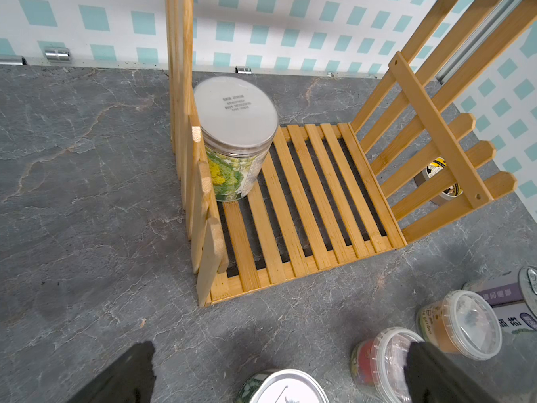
(1) fingertips to the white-lidded jar at 235,108, full move in tool frame pls
(A) 4.0 centimetres left, 5.4 centimetres down and 20.5 centimetres forward
(B) 4.0 centimetres right, 5.4 centimetres up and 20.5 centimetres forward
(C) 4.0 centimetres right, 5.4 centimetres down and 20.5 centimetres forward
(D) 4.0 centimetres left, 5.4 centimetres up and 20.5 centimetres forward
Solution: D
(2) Looking at this frame, should the TCP go left to align with the tin can at 523,294?
(A) Yes
(B) No
Solution: B
(3) Distance the end effector must still advance to come level with the tin can at 523,294?
(A) 18.1 centimetres
(B) 11.5 centimetres
Solution: A
